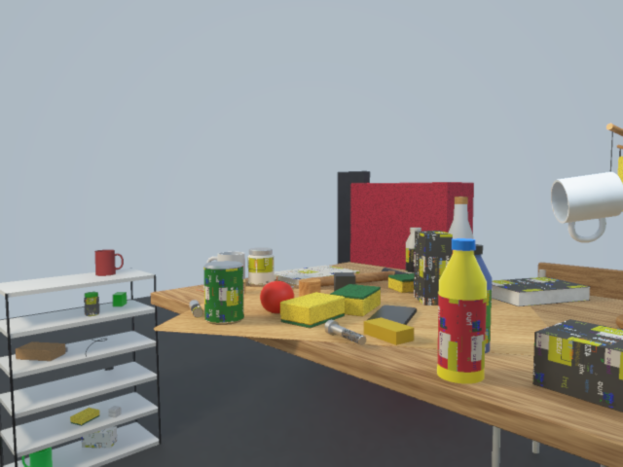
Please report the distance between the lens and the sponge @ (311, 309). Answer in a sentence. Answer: The camera is separated from the sponge @ (311, 309) by 89.7 centimetres.
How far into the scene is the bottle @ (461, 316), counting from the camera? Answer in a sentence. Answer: As far as I can tell, the bottle @ (461, 316) is 63.5 centimetres from the camera.
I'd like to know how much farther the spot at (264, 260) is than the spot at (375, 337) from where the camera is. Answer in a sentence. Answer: The front-to-back separation from the spot at (375, 337) back to the spot at (264, 260) is 44.3 centimetres.
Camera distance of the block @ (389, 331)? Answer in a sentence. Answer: The z-distance from the camera to the block @ (389, 331) is 81.0 centimetres.
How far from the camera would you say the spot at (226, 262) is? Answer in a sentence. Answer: The spot at (226, 262) lies at roughly 96.2 centimetres from the camera.
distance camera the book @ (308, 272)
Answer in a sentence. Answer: The book @ (308, 272) appears at a camera distance of 141.4 centimetres.
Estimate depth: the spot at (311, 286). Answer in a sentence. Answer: The distance from the camera to the spot at (311, 286) is 113.5 centimetres.
